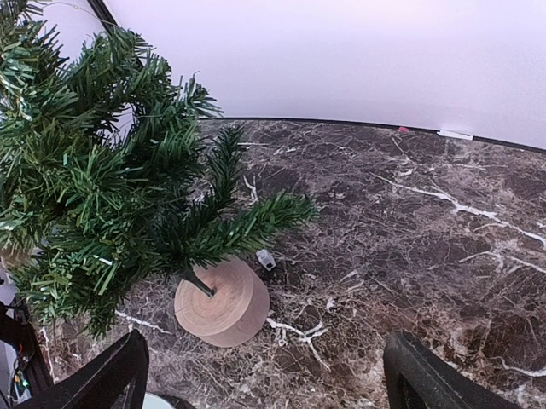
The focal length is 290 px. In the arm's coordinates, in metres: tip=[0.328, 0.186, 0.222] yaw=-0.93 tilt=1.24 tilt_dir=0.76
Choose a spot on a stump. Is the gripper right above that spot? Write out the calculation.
Stump: pixel (222, 302)
Going straight down, the gripper lands at: (342, 400)
Gap right in the image ≈ -0.116 m
Gap up in the image ≈ 0.114 m
Image right, in the arm's axes = (cos(yaw), sin(yaw)) = (cos(-0.93), sin(-0.93)) = (0.598, -0.802)
Image up, in the arm's axes = (-sin(yaw), cos(yaw)) = (0.802, 0.598)
Move = gap right × image right + gap up × image up = -0.116 × (0.598, -0.802) + 0.114 × (0.802, 0.598) = (0.022, 0.161) m
New position = tip + move = (0.328, 0.186) + (0.022, 0.161) = (0.350, 0.347) m
Length of the move = √(0.022² + 0.161²) = 0.162 m
Lined up (within 0.02 m)? 0.162 ≥ 0.02, so no
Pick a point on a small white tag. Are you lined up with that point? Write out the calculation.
Small white tag: pixel (267, 259)
Going straight down, the gripper lands at: (342, 400)
Gap right in the image ≈ -0.070 m
Gap up in the image ≈ 0.180 m
Image right, in the arm's axes = (cos(yaw), sin(yaw)) = (cos(-0.93), sin(-0.93)) = (0.598, -0.802)
Image up, in the arm's axes = (-sin(yaw), cos(yaw)) = (0.802, 0.598)
Move = gap right × image right + gap up × image up = -0.070 × (0.598, -0.802) + 0.180 × (0.802, 0.598) = (0.103, 0.164) m
New position = tip + move = (0.328, 0.186) + (0.103, 0.164) = (0.431, 0.350) m
Length of the move = √(0.103² + 0.164²) = 0.194 m
Lined up (within 0.02 m)? 0.194 ≥ 0.02, so no
